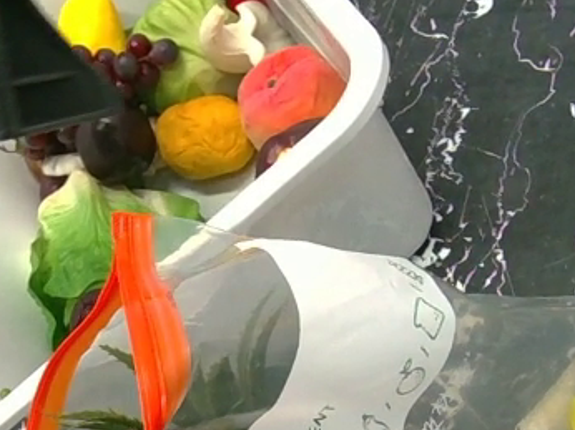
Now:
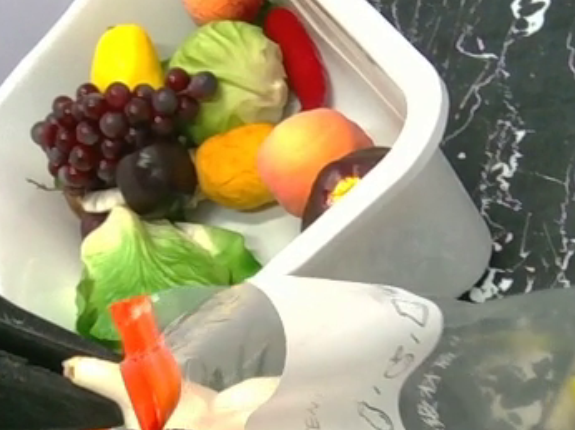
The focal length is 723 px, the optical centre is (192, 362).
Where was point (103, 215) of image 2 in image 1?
[62, 178]
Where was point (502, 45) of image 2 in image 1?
[453, 26]
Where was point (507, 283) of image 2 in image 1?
[446, 251]
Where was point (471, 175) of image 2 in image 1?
[417, 149]
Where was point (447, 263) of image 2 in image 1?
[391, 231]
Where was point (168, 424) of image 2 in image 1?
moved
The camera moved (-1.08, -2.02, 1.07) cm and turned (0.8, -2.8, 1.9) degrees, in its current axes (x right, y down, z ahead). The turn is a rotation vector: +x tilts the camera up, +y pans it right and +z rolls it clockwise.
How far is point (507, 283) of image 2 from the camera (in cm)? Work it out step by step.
Same point in image 1: (446, 251)
Lens distortion: small
Corrected for the turn = (446, 251) rotated by (-0.8, 2.8, -1.9) degrees = (482, 250)
Shift in y = 250 - 283 = -33 px
Pixels from centre = 250 - 362 = -112 px
Depth = (focal length * move down - pixels from centre * move ahead) / shift = (723 * (-2.02) - (-112) * 1.07) / (-33) = (-1460.46 - (-119.84)) / (-33) = -1340.62 / (-33) = 40.6 cm
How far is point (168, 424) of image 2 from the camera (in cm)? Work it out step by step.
Same point in image 1: it moved, so can't triangulate
Depth by eye: about 14.0 cm
